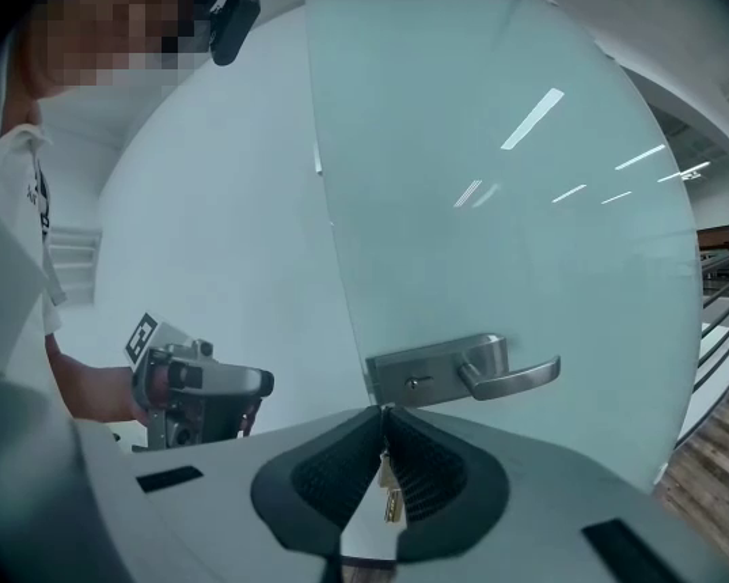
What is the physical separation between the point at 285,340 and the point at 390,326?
243mm

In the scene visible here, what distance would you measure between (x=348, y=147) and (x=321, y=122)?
2.75 inches

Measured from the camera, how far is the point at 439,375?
0.221 metres

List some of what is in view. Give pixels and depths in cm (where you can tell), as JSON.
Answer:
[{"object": "key", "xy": [394, 495]}, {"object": "door lock", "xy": [418, 379], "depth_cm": 22.5}]

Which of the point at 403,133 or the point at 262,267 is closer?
the point at 403,133

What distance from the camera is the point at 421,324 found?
0.241 m

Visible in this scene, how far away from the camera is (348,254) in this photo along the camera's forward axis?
0.254 m

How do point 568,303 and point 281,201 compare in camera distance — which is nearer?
point 568,303

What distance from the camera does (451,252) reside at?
239 mm

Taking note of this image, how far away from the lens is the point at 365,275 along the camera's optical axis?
25.1 centimetres

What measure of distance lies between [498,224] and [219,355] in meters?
0.583

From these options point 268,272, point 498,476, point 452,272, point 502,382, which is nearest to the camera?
point 498,476

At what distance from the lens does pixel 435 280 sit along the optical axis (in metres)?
0.240

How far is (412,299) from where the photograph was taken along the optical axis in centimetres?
24.3

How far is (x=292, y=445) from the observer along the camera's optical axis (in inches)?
2.39

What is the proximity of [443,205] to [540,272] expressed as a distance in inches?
6.44

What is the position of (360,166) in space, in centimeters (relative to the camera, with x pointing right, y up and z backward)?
(-0.8, 17.1, -25.8)

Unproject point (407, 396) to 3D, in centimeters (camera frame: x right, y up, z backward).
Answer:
(5.1, -12.7, -22.6)
